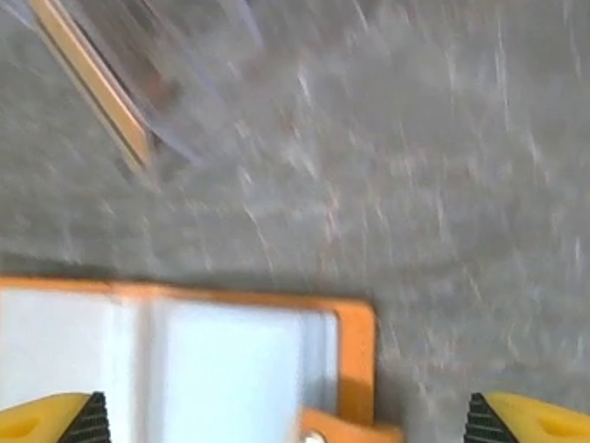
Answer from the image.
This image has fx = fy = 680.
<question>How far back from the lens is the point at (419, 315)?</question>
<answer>About 23.4 cm</answer>
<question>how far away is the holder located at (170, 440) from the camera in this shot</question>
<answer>About 24.4 cm</answer>
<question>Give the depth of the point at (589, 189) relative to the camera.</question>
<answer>About 22.0 cm</answer>
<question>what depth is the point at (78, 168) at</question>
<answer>About 26.8 cm</answer>
